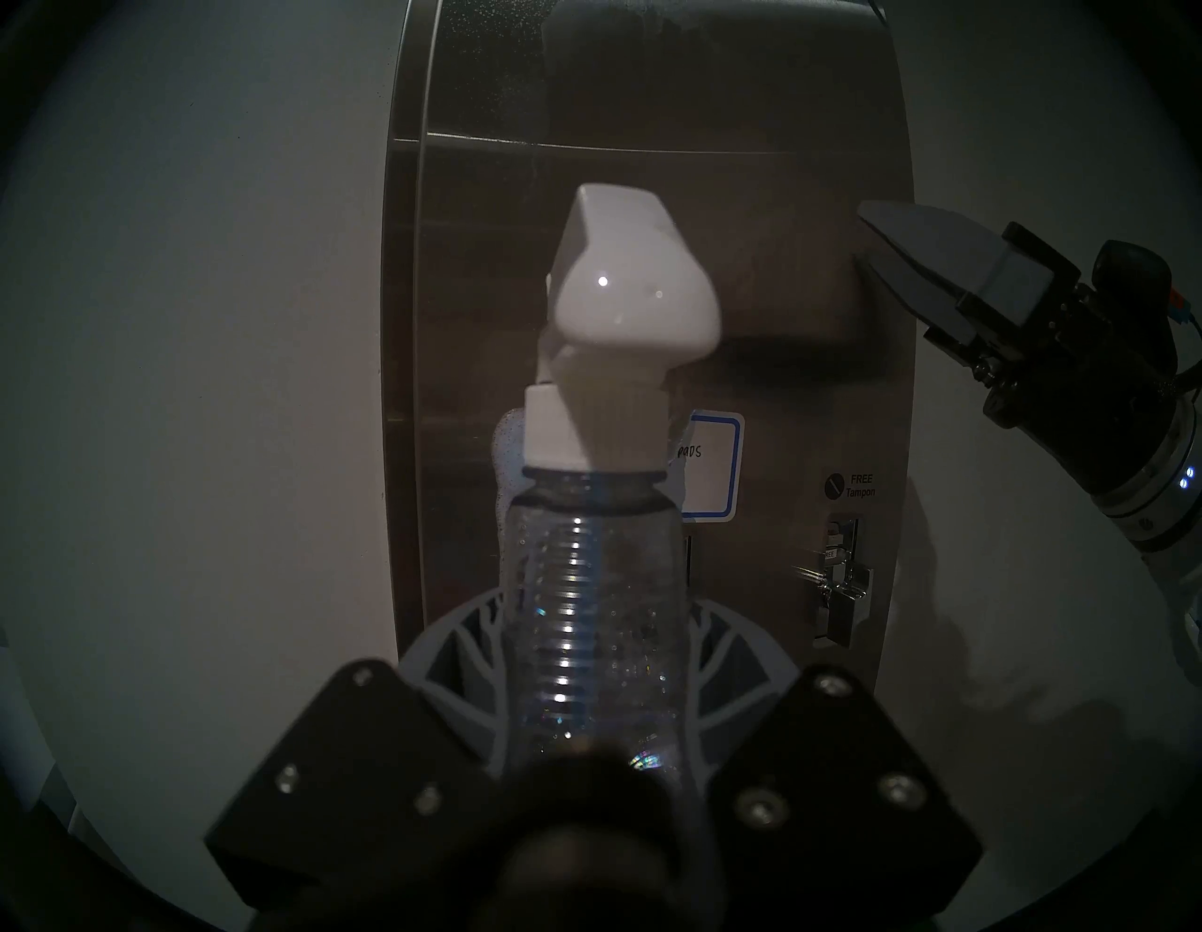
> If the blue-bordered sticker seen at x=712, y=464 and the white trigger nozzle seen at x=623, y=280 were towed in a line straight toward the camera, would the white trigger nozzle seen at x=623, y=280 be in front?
Yes
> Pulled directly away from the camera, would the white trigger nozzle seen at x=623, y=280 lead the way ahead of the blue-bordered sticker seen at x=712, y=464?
No
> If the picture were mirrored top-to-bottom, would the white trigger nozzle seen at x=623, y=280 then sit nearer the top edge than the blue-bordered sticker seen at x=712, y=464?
No
